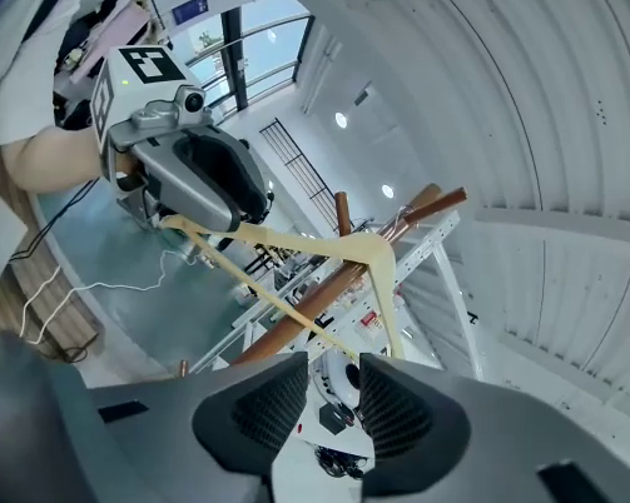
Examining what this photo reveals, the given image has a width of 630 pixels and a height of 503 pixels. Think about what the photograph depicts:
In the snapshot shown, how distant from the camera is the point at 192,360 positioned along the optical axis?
1.353m

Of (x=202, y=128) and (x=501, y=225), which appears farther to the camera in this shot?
(x=501, y=225)

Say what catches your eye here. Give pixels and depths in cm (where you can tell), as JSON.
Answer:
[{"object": "hanger", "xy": [298, 242]}, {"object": "rack pole", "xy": [308, 298], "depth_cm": 25.5}]

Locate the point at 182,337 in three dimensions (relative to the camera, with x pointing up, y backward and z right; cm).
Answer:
(-76.0, -145.2, -121.7)

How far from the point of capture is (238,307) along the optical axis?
2748 mm

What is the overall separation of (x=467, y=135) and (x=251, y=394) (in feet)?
5.376

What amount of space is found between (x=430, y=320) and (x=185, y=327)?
6.955 feet

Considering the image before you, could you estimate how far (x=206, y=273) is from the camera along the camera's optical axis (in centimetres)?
265.7

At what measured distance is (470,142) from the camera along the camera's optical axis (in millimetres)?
961

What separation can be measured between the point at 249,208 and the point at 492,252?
2085mm

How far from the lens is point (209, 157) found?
0.552 ft

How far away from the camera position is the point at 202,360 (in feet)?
3.467

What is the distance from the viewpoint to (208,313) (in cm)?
205.6

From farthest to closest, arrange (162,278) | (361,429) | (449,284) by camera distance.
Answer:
(162,278) → (361,429) → (449,284)

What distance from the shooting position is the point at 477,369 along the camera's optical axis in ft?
2.769

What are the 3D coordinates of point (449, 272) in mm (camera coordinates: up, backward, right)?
(-75, -598, 496)

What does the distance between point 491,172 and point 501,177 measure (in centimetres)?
8.1

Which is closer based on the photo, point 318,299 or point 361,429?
point 318,299
